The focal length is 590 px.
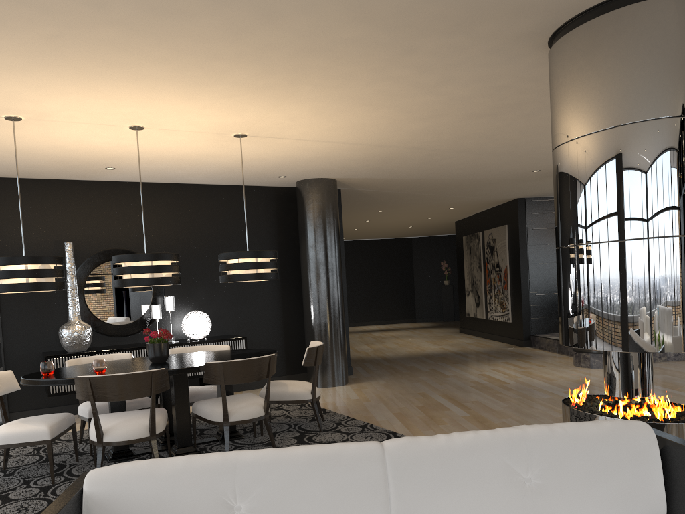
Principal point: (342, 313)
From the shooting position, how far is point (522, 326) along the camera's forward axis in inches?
430

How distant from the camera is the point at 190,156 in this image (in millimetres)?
6040

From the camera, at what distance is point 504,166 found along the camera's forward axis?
762 centimetres

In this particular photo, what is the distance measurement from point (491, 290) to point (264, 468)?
430 inches

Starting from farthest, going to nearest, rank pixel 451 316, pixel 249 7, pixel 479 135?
pixel 451 316 → pixel 479 135 → pixel 249 7

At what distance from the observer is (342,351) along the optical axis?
788cm

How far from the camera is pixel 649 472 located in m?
2.01

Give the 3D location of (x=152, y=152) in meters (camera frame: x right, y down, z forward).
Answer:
(-1.87, -1.58, 5.81)

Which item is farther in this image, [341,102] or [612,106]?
[341,102]

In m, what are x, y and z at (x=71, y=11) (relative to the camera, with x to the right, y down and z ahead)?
(-1.32, -1.47, 2.87)

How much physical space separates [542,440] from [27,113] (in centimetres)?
429

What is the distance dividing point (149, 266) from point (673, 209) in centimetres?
365

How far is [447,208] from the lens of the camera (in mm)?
11737

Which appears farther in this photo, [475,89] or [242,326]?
[242,326]

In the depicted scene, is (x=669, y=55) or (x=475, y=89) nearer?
(x=669, y=55)

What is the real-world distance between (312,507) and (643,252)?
2.22 m

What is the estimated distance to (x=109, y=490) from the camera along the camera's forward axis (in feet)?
6.00

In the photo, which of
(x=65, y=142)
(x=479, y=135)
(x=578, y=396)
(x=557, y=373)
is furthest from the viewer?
(x=557, y=373)

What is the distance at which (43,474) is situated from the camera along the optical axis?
4540mm

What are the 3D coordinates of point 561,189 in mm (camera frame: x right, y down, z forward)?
(1287, -731, 3468)

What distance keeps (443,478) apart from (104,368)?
10.9 ft

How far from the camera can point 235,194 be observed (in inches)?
308

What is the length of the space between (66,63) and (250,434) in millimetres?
3328
